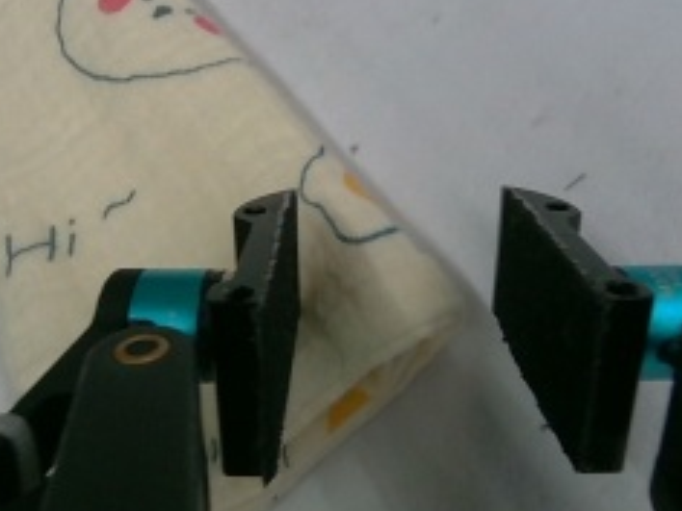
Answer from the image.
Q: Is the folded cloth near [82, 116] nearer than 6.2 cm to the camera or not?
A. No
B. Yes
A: A.
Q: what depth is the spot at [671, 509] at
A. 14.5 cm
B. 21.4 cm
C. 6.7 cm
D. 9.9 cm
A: C.
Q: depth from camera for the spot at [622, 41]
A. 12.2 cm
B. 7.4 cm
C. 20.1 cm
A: A.
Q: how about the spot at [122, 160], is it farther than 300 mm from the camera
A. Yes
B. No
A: B.
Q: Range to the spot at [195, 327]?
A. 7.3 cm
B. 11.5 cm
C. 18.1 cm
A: A.
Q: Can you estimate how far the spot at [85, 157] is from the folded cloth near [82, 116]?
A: 1.1 cm
